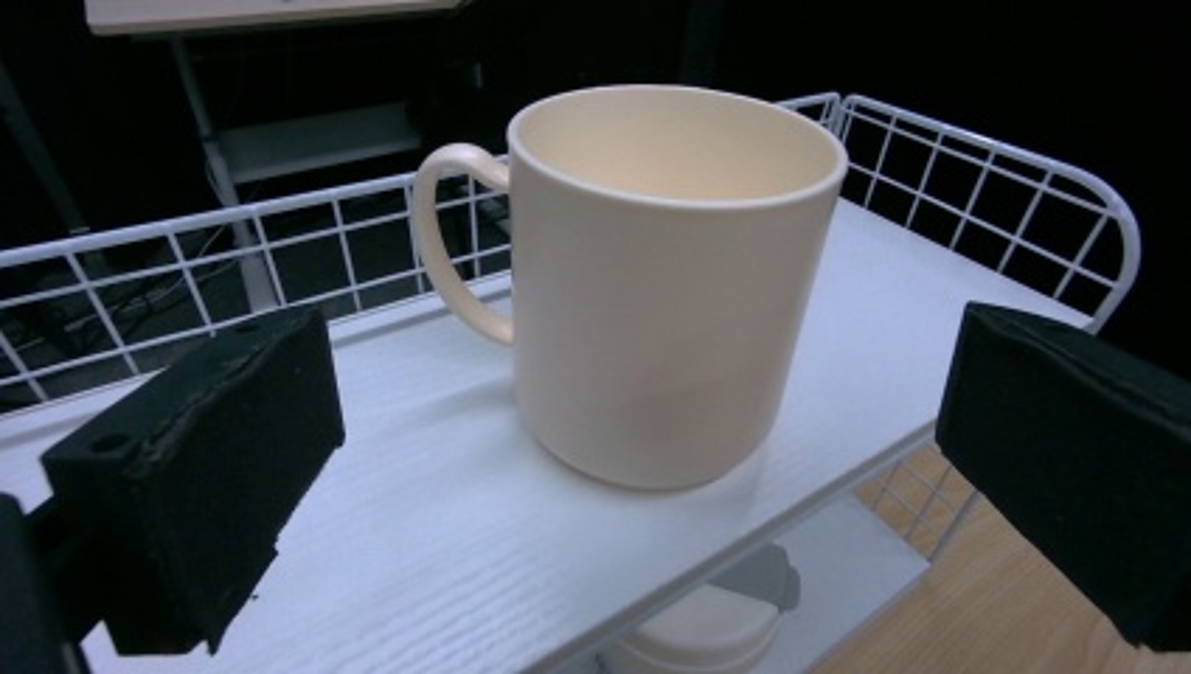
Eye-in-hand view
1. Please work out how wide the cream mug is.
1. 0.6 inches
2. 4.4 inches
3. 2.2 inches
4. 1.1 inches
2. 4.4 inches
